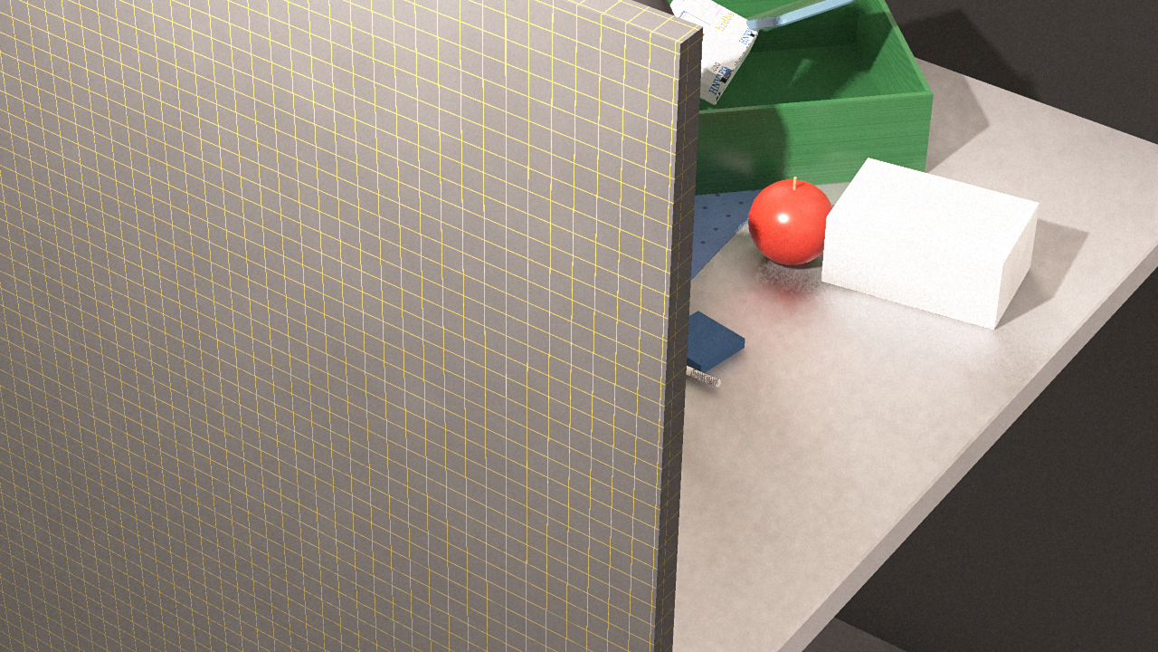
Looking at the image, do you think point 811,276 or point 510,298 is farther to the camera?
point 811,276

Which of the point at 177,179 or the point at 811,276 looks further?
the point at 811,276

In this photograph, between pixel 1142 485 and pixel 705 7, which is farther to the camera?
pixel 1142 485

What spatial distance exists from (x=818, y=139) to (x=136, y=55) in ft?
2.35

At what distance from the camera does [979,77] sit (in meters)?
2.52

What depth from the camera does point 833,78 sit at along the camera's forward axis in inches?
88.47

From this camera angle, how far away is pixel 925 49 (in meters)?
2.54

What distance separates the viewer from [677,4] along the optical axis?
2.15m

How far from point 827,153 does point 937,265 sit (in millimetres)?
180

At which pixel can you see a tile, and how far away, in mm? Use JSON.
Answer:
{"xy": [710, 342], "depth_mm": 1951}

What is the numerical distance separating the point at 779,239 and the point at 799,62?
11.93 inches

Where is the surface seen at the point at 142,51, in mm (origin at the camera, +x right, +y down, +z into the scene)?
(-245, -154, 1527)

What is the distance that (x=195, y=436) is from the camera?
1.68 m

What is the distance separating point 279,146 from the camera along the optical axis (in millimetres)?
1497

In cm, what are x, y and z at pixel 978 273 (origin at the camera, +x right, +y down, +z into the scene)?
(28.7, -3.7, 196.0)

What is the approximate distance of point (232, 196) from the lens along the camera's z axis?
1544 millimetres

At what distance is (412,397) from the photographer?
153.8 centimetres

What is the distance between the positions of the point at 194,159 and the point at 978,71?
3.733 feet
